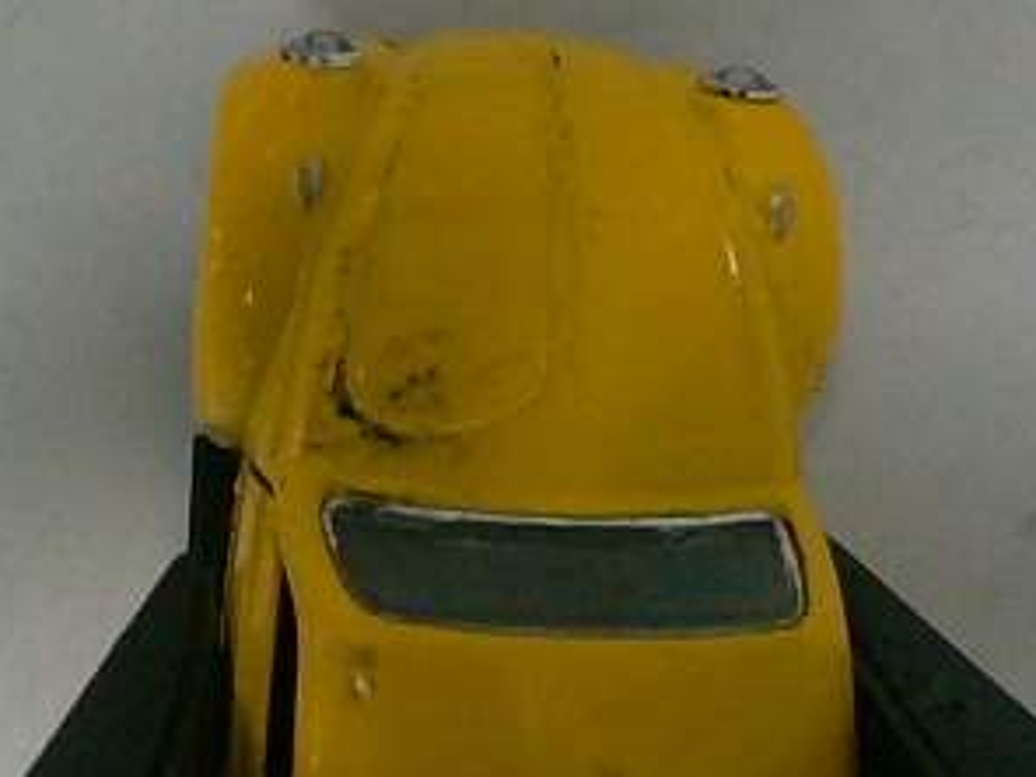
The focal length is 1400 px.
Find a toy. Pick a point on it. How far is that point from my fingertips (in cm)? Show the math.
Where the fingertips would meet: at (432, 582), depth ≈ 10.0 cm
Toy: at (551, 568), depth ≈ 8.1 cm
Forward = object depth - fingertip depth = 8.1 - 10.0 = -1.9 cm
Right of the fingertips ≈ 0.5 cm
Down from the fingertips ≈ -0.5 cm
Distance = sqrt(forward^2 + right^2 + down^2) = sqrt((-1.9)^2 + 0.5^2 + (-0.5)^2) = 2.0 cm
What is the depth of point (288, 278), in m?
0.088
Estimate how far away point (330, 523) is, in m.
0.081
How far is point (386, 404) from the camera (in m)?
0.084
